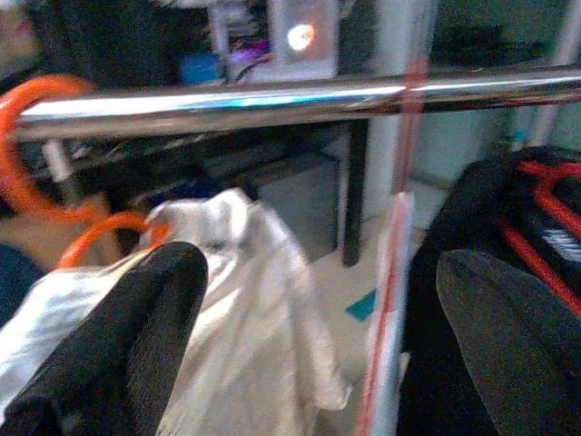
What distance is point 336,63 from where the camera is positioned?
3.224 ft

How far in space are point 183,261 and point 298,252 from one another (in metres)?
0.311

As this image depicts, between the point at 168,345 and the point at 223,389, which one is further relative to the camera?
the point at 223,389

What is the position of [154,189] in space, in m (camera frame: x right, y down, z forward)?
(-0.346, -0.072, 0.929)

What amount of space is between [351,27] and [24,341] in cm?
102.3

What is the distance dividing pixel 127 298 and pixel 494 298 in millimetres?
75

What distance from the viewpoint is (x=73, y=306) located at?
19.3 cm

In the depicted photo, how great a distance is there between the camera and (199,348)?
25.5 cm

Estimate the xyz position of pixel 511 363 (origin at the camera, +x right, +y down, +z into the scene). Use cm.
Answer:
(4.4, 2.9, 7.2)

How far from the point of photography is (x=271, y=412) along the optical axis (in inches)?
14.99

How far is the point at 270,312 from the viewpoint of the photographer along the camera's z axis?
33.8 cm

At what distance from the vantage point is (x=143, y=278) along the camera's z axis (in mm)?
77

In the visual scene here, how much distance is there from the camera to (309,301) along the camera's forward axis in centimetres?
40.0

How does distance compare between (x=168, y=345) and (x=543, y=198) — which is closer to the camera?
(x=168, y=345)

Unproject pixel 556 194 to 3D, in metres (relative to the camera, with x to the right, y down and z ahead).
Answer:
(0.215, -0.019, 0.295)

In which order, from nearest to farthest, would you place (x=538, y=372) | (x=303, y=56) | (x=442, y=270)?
1. (x=538, y=372)
2. (x=442, y=270)
3. (x=303, y=56)

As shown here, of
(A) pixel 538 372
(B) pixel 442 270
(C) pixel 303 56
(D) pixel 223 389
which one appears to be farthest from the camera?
(C) pixel 303 56

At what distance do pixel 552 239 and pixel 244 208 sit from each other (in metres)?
0.247

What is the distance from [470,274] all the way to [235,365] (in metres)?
0.256

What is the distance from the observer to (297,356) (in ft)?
1.333

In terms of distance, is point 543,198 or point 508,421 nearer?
point 508,421

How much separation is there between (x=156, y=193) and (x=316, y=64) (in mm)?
523

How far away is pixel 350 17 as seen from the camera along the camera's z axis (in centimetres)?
96.7
